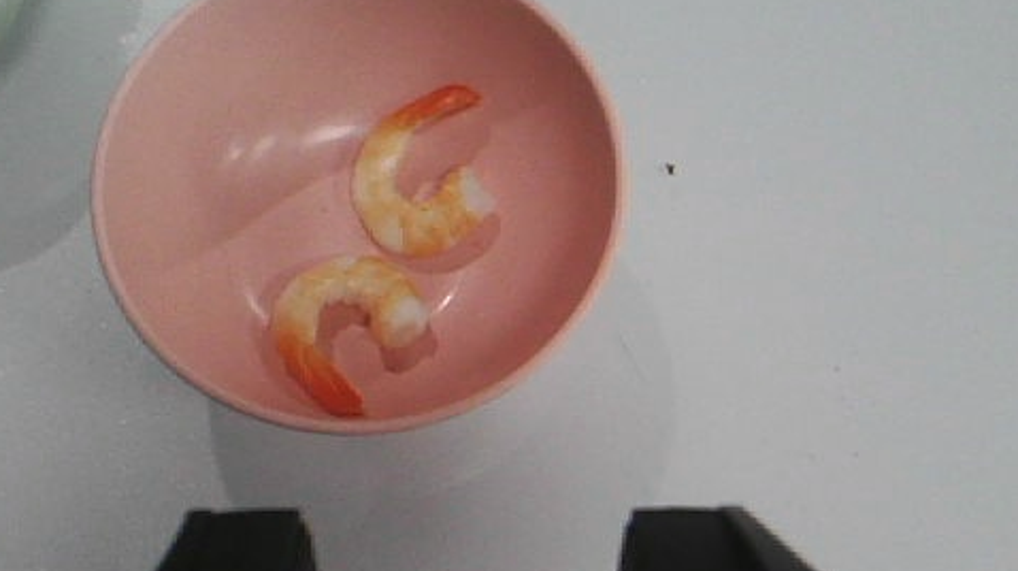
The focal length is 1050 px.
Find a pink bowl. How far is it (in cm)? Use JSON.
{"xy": [239, 122], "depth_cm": 30.5}
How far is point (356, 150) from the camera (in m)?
0.323
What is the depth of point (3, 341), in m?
0.314
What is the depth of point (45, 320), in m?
0.316
